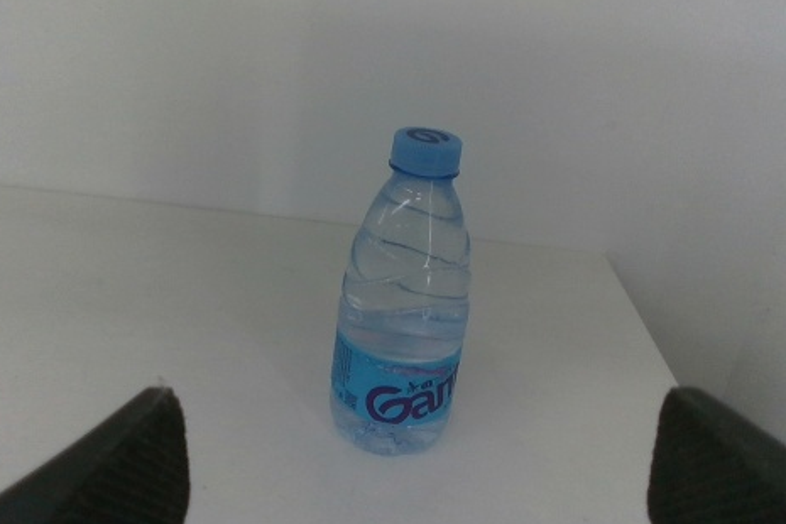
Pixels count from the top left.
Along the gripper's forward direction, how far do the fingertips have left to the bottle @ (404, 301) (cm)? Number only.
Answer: 22.3
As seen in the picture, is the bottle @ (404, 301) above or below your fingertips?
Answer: above
